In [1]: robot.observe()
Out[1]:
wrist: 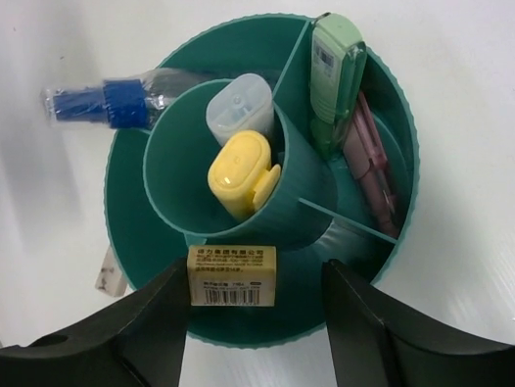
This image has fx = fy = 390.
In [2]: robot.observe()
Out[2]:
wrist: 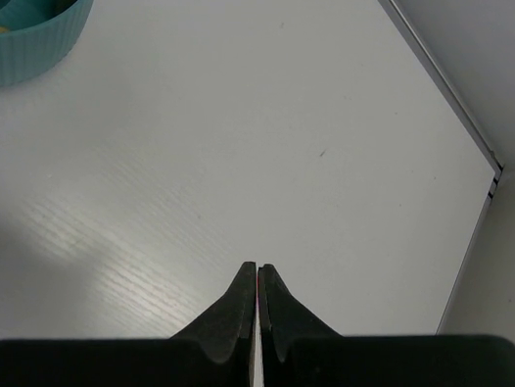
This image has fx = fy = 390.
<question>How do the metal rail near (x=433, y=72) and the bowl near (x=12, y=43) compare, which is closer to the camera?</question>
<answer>the bowl</answer>
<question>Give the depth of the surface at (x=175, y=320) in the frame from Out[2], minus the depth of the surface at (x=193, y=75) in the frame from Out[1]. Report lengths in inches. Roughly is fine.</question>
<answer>4 inches</answer>
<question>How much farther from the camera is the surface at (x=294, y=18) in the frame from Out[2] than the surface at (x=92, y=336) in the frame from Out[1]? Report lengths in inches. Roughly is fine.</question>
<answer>13 inches</answer>
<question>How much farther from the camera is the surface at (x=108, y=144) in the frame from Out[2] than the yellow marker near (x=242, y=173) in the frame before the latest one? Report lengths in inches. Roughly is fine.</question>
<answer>7 inches</answer>
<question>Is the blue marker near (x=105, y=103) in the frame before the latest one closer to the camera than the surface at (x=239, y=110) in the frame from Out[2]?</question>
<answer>yes</answer>
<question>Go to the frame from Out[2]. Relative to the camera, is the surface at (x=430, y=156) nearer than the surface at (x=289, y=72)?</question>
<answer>no</answer>
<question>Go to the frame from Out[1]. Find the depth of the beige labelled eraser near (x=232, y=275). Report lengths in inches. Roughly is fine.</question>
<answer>5 inches</answer>
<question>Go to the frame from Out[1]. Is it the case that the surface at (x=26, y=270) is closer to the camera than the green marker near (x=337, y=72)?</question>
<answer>no</answer>
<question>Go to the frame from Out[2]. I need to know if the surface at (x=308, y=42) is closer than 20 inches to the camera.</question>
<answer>yes</answer>
